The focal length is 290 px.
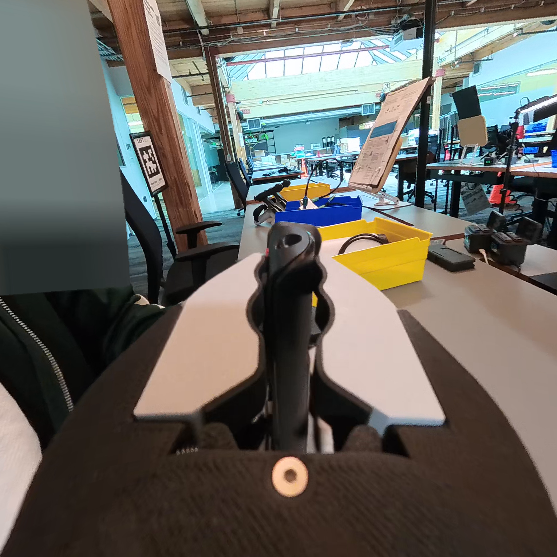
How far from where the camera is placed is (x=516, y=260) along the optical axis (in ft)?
1.97

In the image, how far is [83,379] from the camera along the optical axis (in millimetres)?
327

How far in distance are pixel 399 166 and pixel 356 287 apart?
4.69m

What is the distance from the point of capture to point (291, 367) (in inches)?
5.36

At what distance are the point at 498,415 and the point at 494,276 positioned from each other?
64.8 centimetres

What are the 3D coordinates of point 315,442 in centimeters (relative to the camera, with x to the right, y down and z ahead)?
(3.7, 15.6, 28.2)

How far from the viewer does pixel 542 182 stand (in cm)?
178.0

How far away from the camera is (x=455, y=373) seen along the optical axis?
0.239 ft

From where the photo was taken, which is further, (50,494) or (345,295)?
(345,295)

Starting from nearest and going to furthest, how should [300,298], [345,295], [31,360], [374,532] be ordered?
[374,532] < [345,295] < [300,298] < [31,360]

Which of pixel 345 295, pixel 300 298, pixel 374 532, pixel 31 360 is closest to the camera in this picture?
pixel 374 532

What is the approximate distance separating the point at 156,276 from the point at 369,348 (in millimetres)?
1174

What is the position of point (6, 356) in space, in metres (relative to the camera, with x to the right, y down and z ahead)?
(-0.230, 0.066, 0.263)

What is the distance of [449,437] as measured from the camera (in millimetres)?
60

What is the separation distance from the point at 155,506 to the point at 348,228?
0.74 m

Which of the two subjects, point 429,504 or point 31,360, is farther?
point 31,360

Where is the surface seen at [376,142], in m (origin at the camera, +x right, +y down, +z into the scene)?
(0.446, -0.608, 1.281)

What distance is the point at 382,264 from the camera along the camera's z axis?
559 millimetres

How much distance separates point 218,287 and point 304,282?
0.120 ft

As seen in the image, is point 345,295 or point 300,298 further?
point 300,298

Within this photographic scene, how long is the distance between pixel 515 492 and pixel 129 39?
2.12m

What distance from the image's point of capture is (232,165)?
254.7 cm

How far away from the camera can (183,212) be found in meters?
1.89
